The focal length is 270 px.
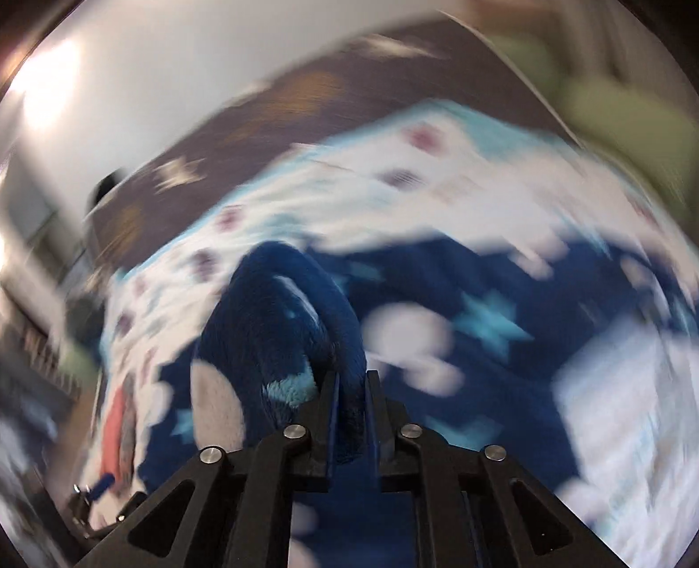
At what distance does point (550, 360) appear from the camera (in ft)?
0.45

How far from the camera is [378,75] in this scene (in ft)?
2.20

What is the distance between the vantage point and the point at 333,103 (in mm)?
702

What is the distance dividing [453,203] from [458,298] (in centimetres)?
21.8

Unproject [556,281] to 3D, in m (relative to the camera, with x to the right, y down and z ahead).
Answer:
(0.168, -0.006, 0.177)

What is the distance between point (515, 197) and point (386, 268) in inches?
9.59

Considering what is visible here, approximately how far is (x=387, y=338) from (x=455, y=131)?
23.67 inches

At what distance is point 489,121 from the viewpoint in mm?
540

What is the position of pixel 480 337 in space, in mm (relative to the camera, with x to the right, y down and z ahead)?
(91, 36, 172)

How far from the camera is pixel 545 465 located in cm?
9.3

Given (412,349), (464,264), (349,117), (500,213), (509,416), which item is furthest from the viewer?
(349,117)

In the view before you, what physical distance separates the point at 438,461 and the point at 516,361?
0.410 ft

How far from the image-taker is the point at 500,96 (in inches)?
21.95

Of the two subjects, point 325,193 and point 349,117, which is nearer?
point 325,193

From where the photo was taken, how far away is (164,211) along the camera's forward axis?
2.858 feet

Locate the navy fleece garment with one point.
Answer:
[283, 333]

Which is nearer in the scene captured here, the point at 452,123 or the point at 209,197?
the point at 452,123

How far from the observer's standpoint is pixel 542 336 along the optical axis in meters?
0.15
